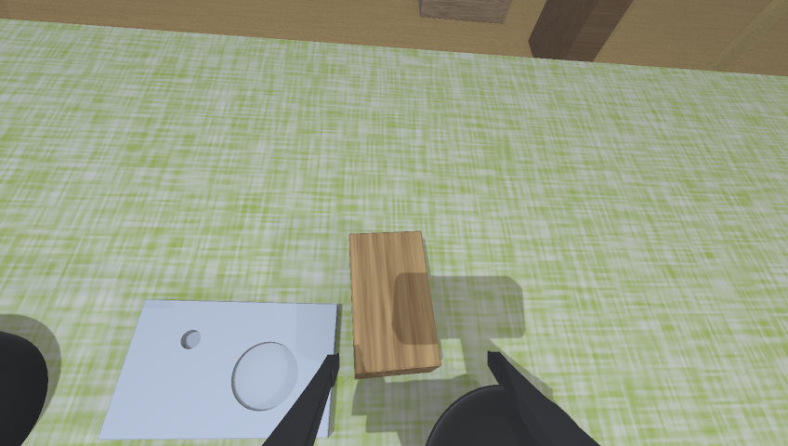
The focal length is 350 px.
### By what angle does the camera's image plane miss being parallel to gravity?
61 degrees

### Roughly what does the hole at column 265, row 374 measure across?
3.7 cm

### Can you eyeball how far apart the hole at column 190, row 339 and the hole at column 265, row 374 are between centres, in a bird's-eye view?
4.9 cm

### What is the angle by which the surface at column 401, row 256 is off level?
0 degrees

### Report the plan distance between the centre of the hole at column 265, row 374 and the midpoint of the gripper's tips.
7.7 cm

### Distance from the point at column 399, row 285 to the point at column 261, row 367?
9.3 cm

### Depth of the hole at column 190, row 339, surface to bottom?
0.5 cm

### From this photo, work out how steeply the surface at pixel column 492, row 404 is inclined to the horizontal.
52 degrees

